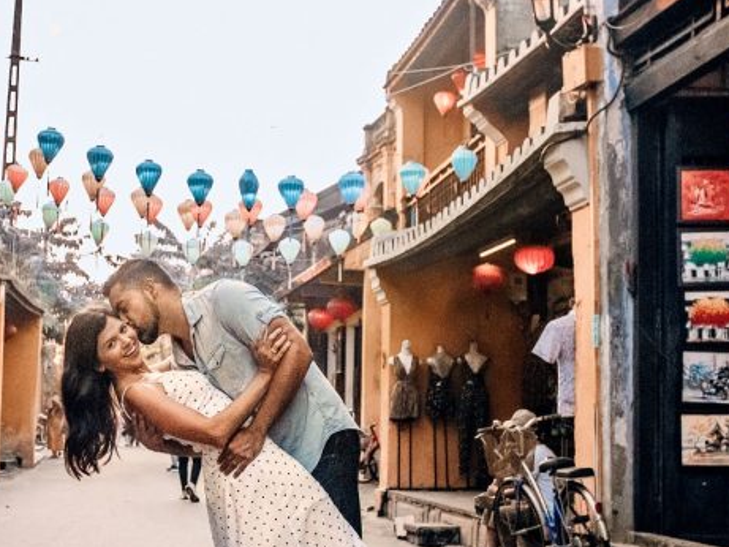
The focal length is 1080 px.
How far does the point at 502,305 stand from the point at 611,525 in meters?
7.94

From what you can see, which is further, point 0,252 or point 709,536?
point 0,252

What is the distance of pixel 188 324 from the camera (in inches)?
146

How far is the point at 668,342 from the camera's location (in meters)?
7.78

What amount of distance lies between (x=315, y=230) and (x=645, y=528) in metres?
13.2

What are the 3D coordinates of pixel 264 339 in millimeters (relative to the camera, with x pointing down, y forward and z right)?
(211, 3430, -321)

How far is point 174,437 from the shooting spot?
3.45 metres

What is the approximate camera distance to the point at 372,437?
18127 mm

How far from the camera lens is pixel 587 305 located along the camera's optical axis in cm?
857

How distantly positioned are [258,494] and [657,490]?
4.91 metres

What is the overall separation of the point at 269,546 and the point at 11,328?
2200cm

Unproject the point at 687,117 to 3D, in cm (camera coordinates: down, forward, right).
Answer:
(-109, 793, 227)

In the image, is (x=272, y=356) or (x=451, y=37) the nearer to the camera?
(x=272, y=356)

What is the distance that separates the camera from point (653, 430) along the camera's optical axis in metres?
7.79

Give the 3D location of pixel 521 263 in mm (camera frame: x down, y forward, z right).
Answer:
(-109, 12917, 1819)

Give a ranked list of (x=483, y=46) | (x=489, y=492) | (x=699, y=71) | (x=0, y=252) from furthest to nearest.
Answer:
(x=0, y=252) → (x=483, y=46) → (x=489, y=492) → (x=699, y=71)

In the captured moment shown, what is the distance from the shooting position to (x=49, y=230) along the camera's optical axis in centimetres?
2056

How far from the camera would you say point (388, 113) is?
24206mm

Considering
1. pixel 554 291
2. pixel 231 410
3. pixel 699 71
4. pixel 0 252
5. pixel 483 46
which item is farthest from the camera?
pixel 0 252

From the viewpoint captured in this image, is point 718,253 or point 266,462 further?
point 718,253

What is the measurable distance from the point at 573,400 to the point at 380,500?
661 centimetres

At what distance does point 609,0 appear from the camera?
8699 millimetres

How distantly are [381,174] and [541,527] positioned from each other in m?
17.3
